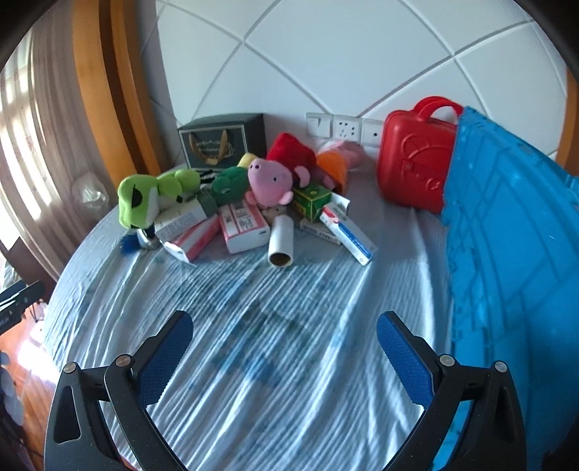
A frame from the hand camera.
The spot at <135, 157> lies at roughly 73.3 centimeters from the camera.
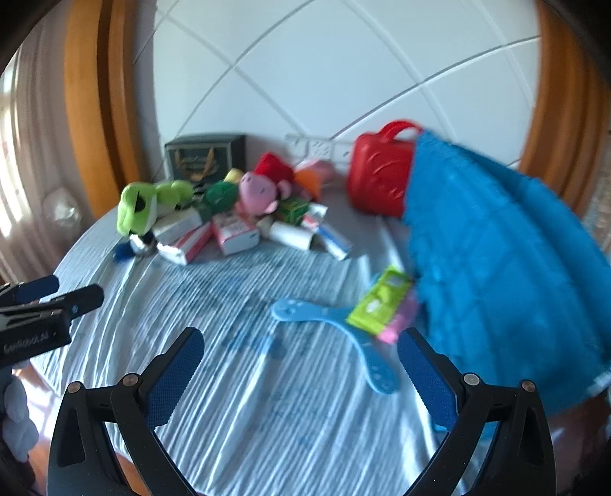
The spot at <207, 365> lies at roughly 32.8 centimeters from the camera.
